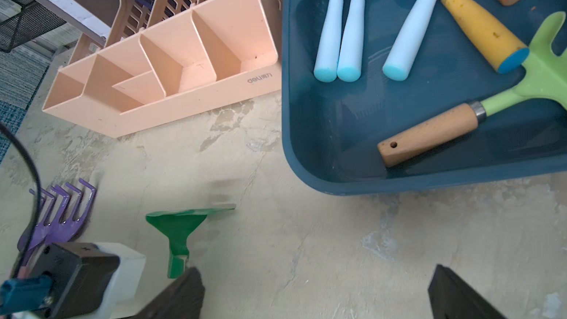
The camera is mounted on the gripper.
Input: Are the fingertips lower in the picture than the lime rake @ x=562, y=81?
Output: yes
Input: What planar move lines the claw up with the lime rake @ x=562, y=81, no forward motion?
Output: 188 millimetres right and 46 millimetres up
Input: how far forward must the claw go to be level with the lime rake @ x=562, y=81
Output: 130 millimetres
